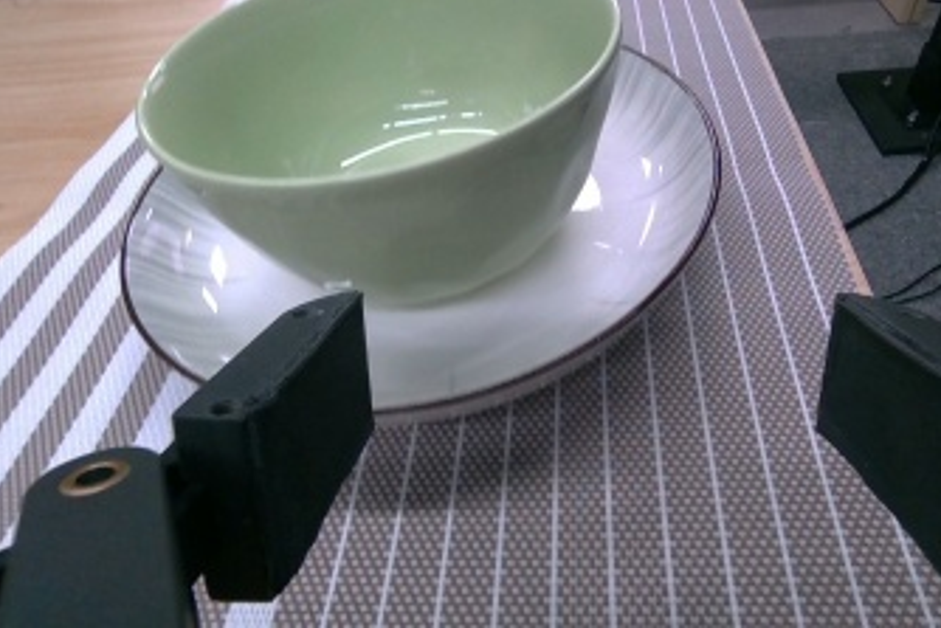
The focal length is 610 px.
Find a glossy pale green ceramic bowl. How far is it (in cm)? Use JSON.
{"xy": [370, 114], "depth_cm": 21.2}
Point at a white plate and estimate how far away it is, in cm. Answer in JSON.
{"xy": [466, 353], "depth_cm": 17.1}
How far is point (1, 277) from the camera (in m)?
0.23
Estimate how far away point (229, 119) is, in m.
0.18
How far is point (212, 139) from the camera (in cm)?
17.0
